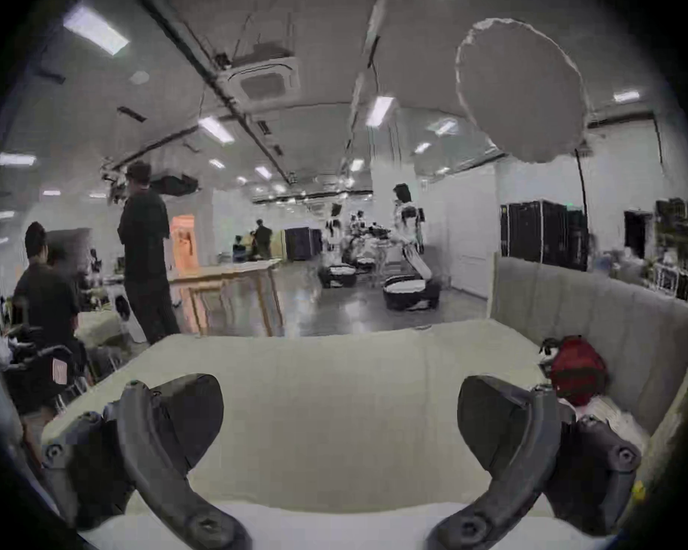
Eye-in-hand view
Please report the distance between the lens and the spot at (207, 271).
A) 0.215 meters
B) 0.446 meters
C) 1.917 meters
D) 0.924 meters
C
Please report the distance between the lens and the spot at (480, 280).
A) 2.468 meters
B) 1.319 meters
A
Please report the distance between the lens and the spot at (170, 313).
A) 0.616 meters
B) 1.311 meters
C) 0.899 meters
B
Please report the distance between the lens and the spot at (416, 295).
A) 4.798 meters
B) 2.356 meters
B
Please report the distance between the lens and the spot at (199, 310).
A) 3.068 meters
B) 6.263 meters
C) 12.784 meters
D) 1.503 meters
A
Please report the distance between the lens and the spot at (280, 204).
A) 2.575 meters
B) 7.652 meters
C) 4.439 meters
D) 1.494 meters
B
